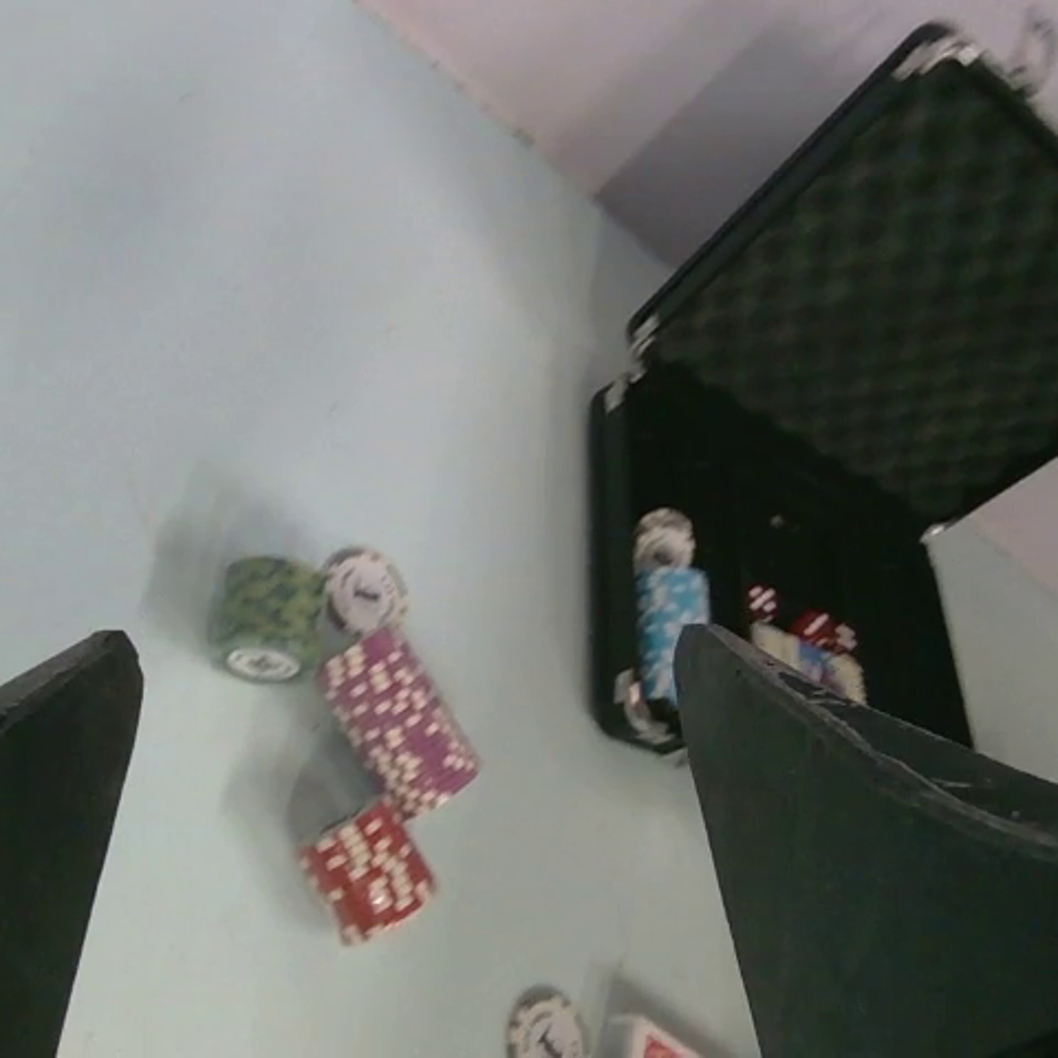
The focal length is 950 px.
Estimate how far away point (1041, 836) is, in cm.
6.7
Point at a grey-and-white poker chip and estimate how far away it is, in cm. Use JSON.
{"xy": [545, 1019], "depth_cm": 37.9}
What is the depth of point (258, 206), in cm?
46.6
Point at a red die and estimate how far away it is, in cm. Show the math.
Pixel: (369, 876)
Opposite edges: (342, 825), (396, 923)
Size in the image = sqrt((396 - 342)**2 + (923 - 825)**2) = 112 px
Physical size ~ 3.8 cm
Depth = focal length * physical size / size in the image = 950 * 3.8 / 112 = 32.2 cm
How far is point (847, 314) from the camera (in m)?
0.521
